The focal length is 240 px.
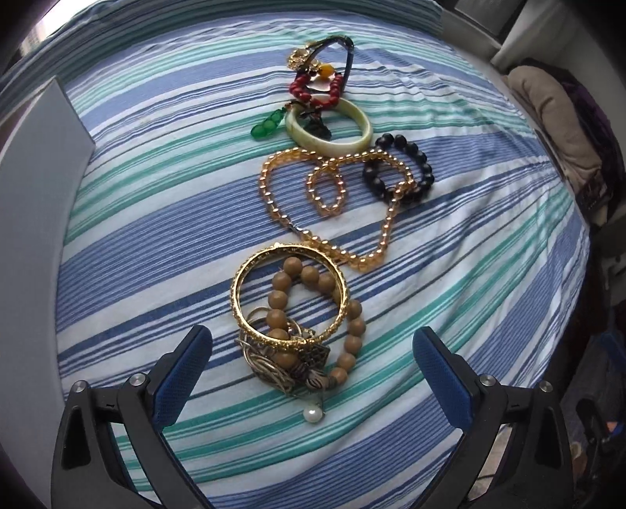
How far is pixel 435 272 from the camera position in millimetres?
172

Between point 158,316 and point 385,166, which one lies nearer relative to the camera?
point 158,316

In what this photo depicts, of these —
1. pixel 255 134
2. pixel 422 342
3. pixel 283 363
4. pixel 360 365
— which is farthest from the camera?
pixel 255 134

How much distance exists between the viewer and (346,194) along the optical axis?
0.175 m

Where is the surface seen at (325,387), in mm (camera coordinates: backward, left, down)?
(-119, -8, 70)

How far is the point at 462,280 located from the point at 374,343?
3.82 inches

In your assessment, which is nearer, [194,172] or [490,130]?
[194,172]

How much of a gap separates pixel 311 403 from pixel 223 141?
8.03 inches

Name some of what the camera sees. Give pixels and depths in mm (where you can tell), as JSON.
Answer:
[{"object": "pale jade bangle", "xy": [329, 127]}, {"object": "red bead bracelet", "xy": [317, 92]}, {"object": "dark band", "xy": [344, 51]}, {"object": "tan bead bracelet", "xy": [354, 325]}, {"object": "amber bead necklace", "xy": [333, 196]}, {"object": "pearl", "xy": [313, 413], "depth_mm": 125}]

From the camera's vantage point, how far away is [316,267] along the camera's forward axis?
0.156m

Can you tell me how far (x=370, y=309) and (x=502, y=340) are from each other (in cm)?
15.3

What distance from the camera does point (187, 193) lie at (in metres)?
0.155

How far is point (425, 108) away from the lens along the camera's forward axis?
238 mm

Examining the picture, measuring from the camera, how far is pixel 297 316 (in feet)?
0.478

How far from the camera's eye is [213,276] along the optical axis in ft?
0.469

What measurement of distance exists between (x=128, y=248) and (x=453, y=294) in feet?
0.813

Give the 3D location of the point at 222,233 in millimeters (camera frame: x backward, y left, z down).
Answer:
(-152, 58, -17)

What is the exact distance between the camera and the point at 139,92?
0.177 meters
